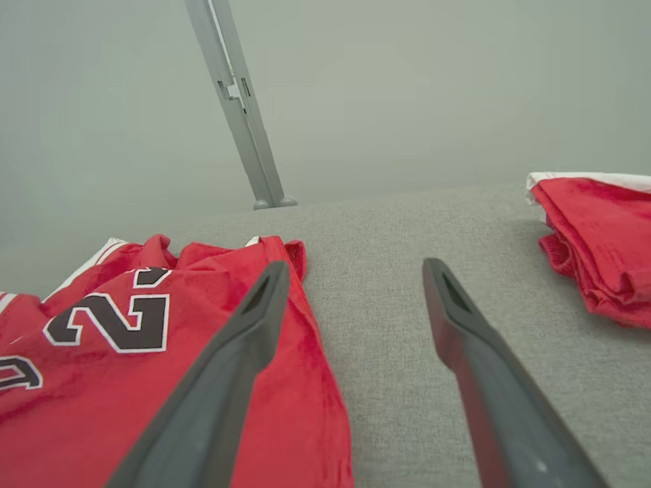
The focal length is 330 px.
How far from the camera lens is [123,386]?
0.806ft

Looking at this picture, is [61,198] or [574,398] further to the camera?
[61,198]

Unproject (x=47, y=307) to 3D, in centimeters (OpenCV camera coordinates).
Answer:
(-26.9, 6.1, 32.8)

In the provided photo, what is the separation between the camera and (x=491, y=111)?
2.043ft

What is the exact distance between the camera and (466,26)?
1.818ft

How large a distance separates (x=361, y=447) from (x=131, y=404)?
0.524 feet

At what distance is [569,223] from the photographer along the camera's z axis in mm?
244

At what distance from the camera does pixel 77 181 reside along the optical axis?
2.845 ft

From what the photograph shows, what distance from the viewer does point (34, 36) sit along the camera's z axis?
677mm

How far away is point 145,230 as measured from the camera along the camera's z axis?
0.499 m

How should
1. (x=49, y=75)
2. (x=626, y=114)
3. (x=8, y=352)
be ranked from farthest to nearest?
(x=49, y=75) > (x=626, y=114) > (x=8, y=352)

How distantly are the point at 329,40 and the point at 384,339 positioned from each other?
0.569 m

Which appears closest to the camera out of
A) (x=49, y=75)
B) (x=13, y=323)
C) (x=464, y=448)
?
(x=464, y=448)

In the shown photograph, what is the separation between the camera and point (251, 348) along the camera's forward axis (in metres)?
0.079

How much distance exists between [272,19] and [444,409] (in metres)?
0.665

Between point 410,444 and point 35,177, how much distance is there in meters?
1.094

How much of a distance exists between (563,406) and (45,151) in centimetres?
109.3

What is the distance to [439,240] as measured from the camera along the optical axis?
1.089 ft

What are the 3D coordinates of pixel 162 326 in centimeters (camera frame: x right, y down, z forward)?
(-12.8, 6.5, 26.8)

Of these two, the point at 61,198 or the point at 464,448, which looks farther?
the point at 61,198

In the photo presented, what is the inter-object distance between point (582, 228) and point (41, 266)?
622 mm

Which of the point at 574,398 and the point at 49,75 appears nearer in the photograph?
the point at 574,398

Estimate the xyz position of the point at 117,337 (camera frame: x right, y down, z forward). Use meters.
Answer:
(-0.156, 0.070, 0.256)
